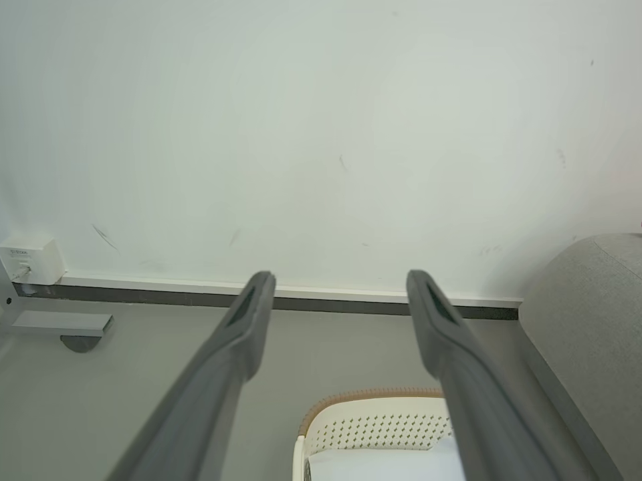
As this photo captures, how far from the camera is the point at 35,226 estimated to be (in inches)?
26.43

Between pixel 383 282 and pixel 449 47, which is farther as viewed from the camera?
pixel 383 282

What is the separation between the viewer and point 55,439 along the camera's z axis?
498 millimetres

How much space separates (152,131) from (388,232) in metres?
0.49

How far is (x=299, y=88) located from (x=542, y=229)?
0.61 m

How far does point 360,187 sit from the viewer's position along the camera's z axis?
655 mm

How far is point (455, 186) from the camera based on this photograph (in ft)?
2.16

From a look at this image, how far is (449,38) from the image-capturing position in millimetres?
529

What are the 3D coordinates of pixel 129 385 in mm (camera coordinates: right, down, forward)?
(-354, 268, 593)

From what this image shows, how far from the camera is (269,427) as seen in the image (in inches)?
21.63

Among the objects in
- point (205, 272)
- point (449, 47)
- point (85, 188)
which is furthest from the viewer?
point (205, 272)

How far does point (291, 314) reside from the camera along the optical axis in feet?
2.60

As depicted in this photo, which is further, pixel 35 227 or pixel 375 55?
pixel 35 227

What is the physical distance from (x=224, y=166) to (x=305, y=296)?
346mm

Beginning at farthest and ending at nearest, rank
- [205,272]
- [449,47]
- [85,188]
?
[205,272] → [85,188] → [449,47]

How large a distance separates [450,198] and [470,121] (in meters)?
0.15

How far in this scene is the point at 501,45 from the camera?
535 millimetres

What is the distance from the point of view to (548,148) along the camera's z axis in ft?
2.04

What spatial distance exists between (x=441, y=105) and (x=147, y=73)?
1.644 ft

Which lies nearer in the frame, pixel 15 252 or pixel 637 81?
pixel 637 81

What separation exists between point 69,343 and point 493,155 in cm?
90.5

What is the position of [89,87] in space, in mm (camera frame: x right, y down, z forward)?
(-384, -255, 550)

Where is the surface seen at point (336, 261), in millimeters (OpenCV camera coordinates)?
(35, 48, 743)
